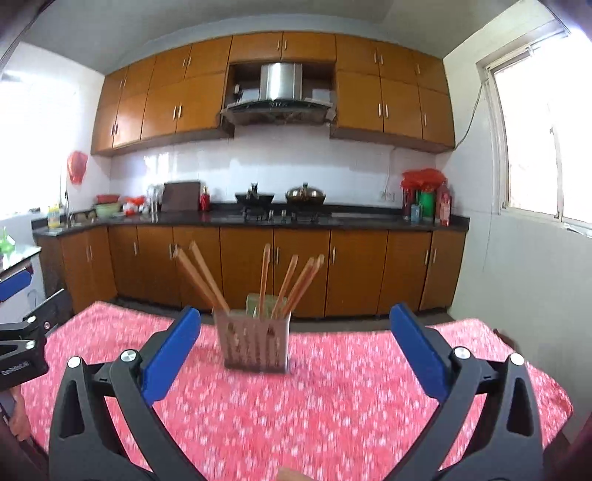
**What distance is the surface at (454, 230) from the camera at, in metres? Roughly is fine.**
1.50 m

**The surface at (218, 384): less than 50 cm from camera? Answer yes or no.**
yes

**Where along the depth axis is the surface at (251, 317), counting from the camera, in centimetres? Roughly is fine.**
35 cm

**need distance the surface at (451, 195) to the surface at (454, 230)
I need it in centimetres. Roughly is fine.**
43 cm

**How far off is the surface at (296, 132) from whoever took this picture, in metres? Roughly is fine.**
1.92 m

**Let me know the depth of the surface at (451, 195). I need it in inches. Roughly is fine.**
67 in

